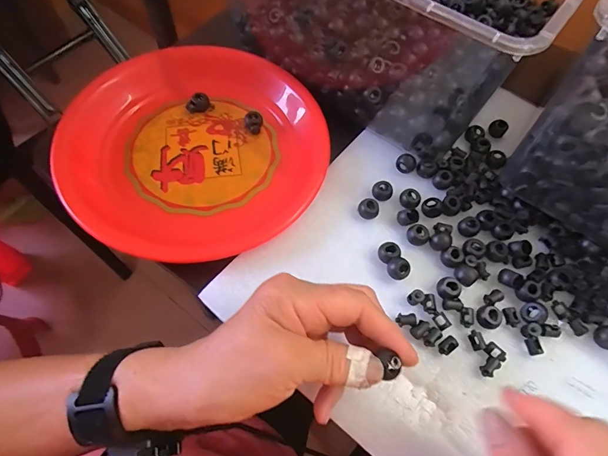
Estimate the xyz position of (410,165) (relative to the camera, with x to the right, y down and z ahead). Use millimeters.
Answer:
(96, -56, 343)

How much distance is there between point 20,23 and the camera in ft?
1.71

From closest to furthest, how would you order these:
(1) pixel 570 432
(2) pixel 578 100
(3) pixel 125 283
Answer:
(1) pixel 570 432, (2) pixel 578 100, (3) pixel 125 283

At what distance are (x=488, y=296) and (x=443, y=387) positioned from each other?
3.09 inches

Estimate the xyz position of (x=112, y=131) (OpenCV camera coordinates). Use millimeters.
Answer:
(-177, -89, 349)

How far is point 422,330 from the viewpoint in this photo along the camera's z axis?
0.28 m

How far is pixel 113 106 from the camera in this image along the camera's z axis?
1.149 feet

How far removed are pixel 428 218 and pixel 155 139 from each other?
0.26 metres

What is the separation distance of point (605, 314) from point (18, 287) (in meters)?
1.15

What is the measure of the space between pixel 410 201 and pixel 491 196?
0.246 ft

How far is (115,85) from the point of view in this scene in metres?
0.35

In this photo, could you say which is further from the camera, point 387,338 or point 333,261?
point 333,261

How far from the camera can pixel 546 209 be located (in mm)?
320

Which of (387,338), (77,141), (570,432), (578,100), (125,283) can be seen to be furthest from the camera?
(125,283)

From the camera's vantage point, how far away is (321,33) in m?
0.35

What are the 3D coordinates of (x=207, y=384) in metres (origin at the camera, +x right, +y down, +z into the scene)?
(-0.049, 0.080, 0.191)

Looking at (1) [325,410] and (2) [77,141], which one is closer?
(1) [325,410]

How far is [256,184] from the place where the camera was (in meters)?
0.34

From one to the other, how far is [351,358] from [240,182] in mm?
190

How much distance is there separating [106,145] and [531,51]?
335 mm

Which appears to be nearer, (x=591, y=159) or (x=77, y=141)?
(x=591, y=159)

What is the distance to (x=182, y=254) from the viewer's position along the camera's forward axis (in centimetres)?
28.3

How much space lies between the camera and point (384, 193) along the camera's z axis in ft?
1.08
